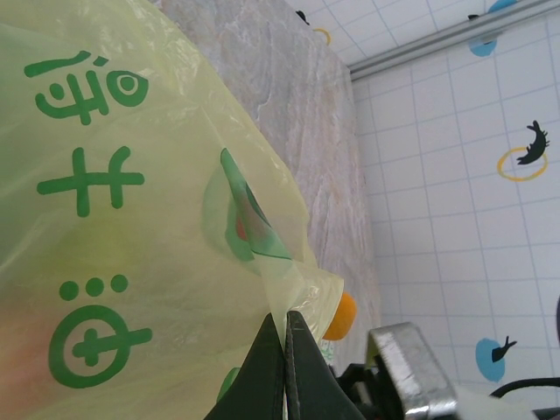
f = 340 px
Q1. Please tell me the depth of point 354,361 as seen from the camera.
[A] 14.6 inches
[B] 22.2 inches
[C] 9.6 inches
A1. [B] 22.2 inches

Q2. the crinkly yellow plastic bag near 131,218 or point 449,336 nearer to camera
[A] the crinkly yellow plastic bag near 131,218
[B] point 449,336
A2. [A] the crinkly yellow plastic bag near 131,218

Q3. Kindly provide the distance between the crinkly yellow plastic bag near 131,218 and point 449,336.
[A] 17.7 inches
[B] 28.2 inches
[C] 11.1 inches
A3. [B] 28.2 inches

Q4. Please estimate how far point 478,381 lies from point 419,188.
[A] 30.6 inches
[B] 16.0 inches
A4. [B] 16.0 inches

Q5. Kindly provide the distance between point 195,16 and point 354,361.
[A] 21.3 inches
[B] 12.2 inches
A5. [A] 21.3 inches

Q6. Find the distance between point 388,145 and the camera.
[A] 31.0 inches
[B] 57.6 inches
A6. [A] 31.0 inches

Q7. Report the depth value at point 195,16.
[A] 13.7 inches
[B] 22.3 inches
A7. [A] 13.7 inches

